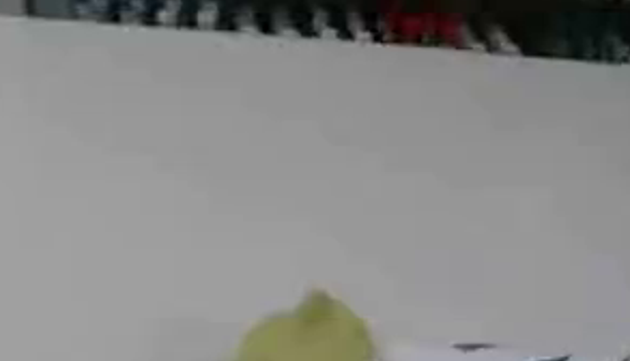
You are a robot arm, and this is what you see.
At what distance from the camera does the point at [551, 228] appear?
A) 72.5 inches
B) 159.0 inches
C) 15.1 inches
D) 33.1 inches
C)
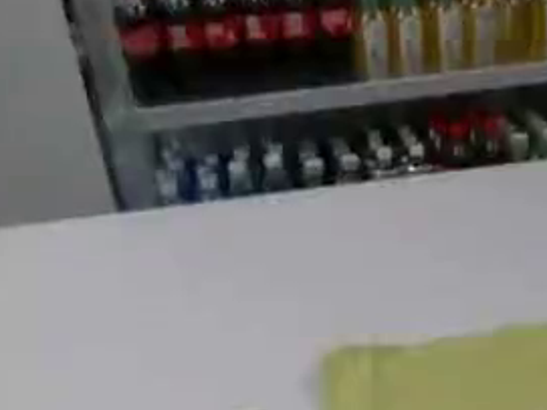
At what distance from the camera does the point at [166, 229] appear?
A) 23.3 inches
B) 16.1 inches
A)
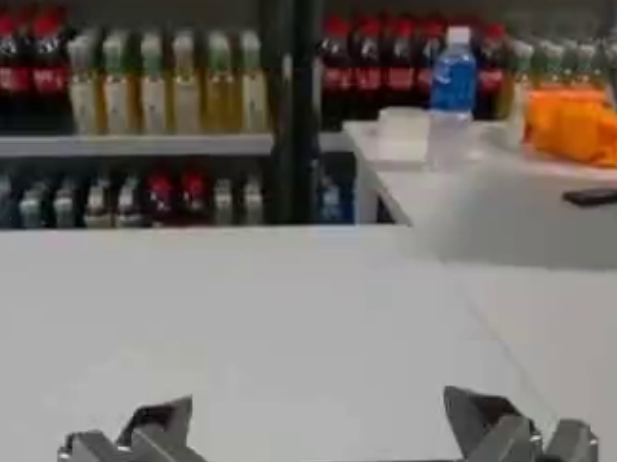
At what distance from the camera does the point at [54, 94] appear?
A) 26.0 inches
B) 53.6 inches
B)
